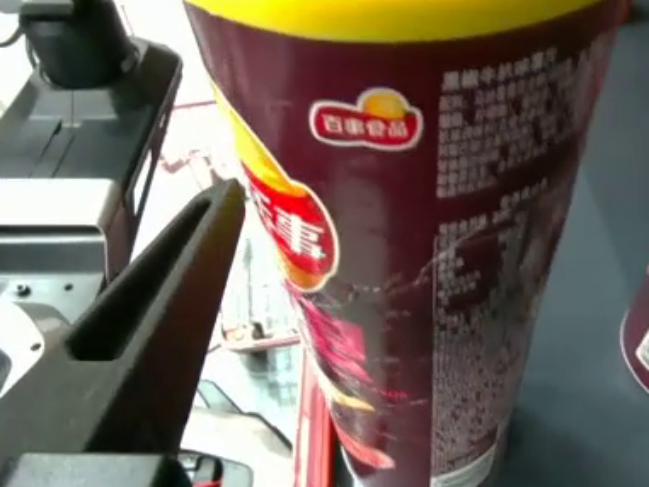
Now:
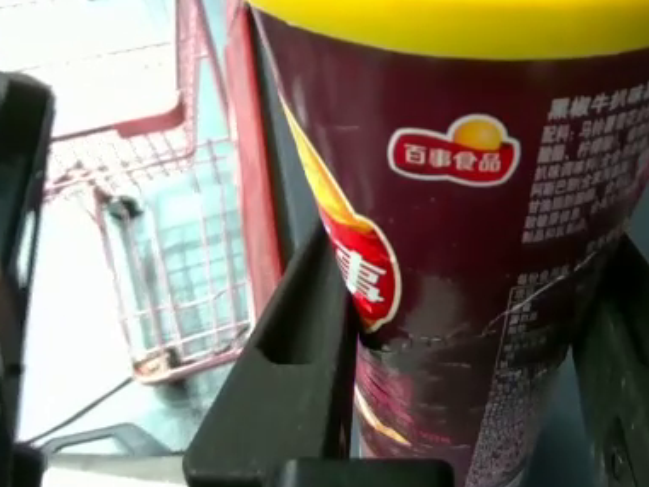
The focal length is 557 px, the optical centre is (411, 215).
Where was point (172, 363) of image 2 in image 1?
[256, 335]
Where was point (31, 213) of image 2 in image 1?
[150, 153]
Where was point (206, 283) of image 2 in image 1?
hidden
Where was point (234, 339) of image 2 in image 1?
hidden
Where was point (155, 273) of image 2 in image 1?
[253, 253]
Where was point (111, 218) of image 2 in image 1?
hidden
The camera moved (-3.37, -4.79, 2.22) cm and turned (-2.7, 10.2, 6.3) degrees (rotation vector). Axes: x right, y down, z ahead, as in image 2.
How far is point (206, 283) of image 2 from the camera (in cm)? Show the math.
Match in image 1: hidden, so can't triangulate
Depth ≈ 133.7 cm
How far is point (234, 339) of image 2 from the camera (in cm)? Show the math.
Match in image 1: hidden, so can't triangulate
Depth ≈ 119.5 cm
